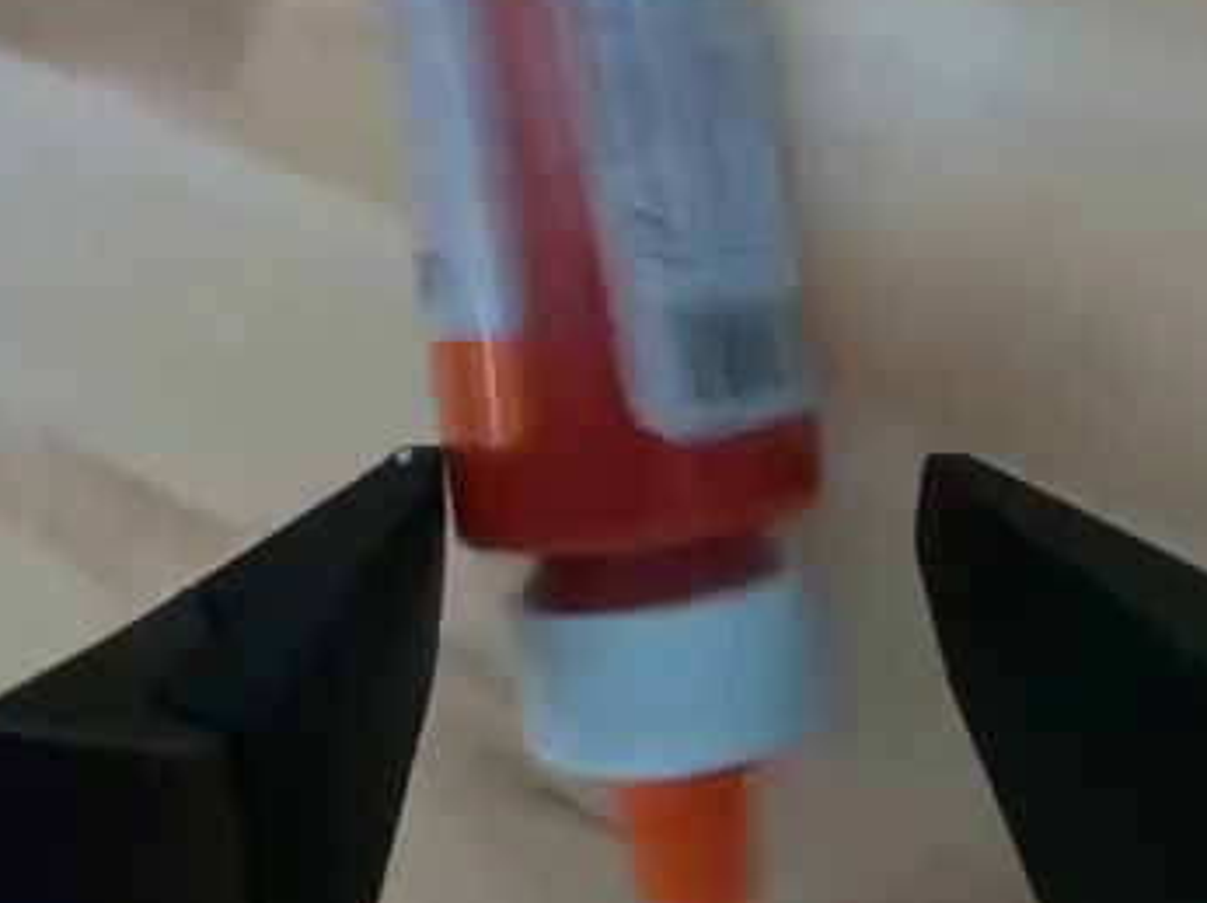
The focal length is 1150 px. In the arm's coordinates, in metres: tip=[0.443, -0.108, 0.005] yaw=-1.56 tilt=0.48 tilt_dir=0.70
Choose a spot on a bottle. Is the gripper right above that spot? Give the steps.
Bottle: at (605, 270)
Spot straight below the gripper: (694, 498)
Gap right in the image ~ -0.006 m
Gap up in the image ~ 0.022 m
Image right, in the arm's axes = (cos(yaw), sin(yaw)) = (cos(-1.56), sin(-1.56)) = (0.011, -1.000)
Image up, in the arm's axes = (-sin(yaw), cos(yaw)) = (1.000, 0.011)
Move = gap right * image right + gap up * image up = -0.006 * (0.011, -1.000) + 0.022 * (1.000, 0.011) = (0.022, 0.006) m
Goal = tip + move = (0.443, -0.108) + (0.022, 0.006) = (0.465, -0.102) m
Distance to move = sqrt(0.022**2 + 0.006**2) = 0.023 m
Lined up (within 0.02 m)? 0.023 >= 0.02, so no
